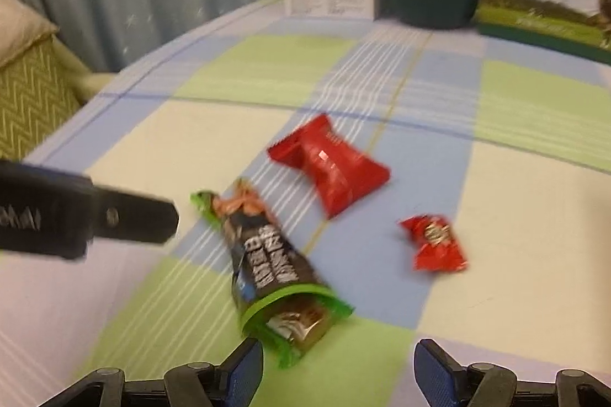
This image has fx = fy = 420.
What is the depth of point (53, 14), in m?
0.901
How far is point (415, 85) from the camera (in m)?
0.355
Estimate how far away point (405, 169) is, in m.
0.272
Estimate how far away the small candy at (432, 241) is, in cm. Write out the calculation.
Actual size ≈ 3.1 cm
Opposite edges: (424, 214), (442, 271)
Size in pixels = √((442 − 424)² + (271 − 214)²) = 60 px
Distance = focal length × actual size / size in pixels = 420 × 3.1 / 60 = 21.7 cm
